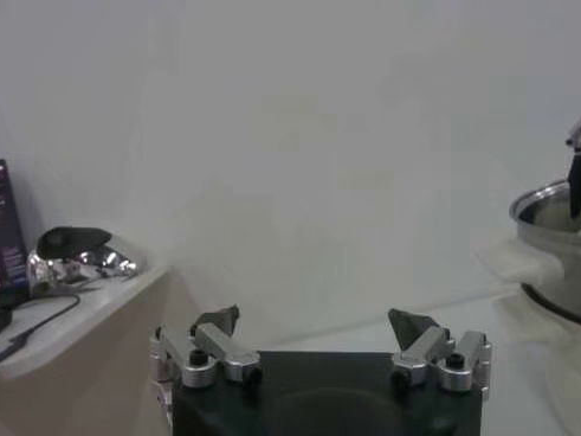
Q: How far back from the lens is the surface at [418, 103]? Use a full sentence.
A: The distance from the camera to the surface at [418, 103] is 62.9cm.
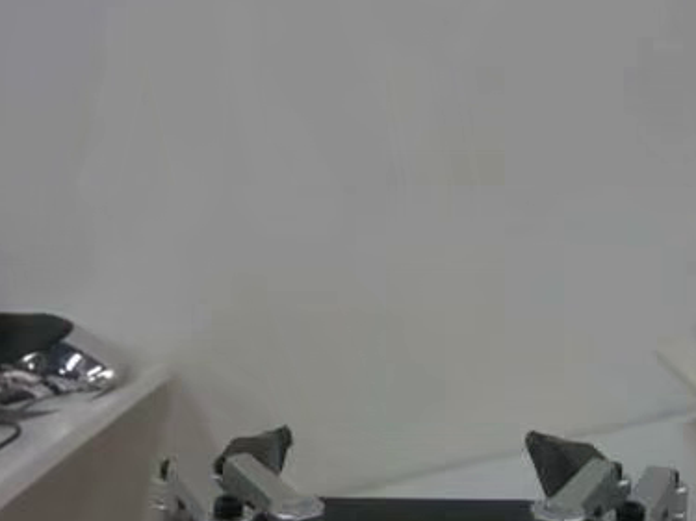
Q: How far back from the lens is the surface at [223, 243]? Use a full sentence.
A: The distance from the camera to the surface at [223, 243] is 68.9cm.
